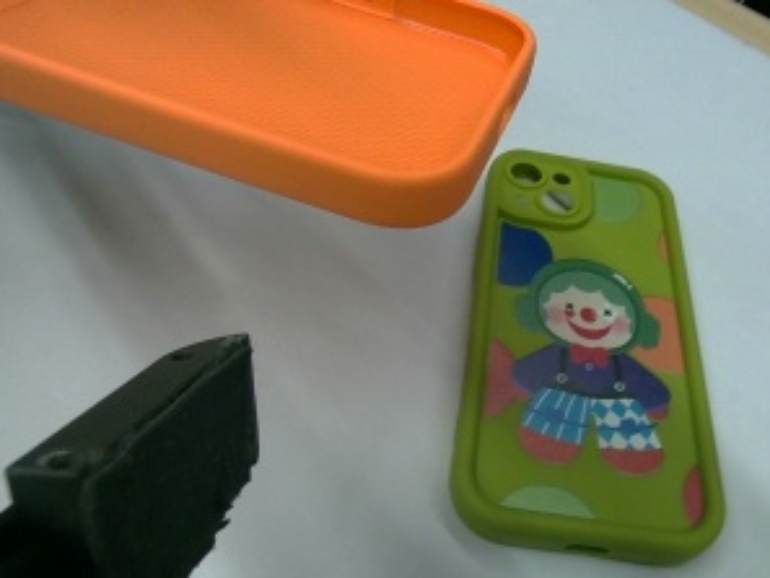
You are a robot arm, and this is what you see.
Please work out how wide the green clown-print case at column 584, row 475 is. Roughly is fine. Tell me briefly.
Answer: I'd say 7 cm.
checking depth order, the green clown-print case at column 584, row 475 or the orange case at column 338, row 99 nearer the camera? Tell me briefly.
Answer: The orange case is in front.
How far do you reckon the green clown-print case at column 584, row 475 is from the orange case at column 338, row 99? Roughly is fine. Tell me briefly.
Answer: Just about 11 cm.
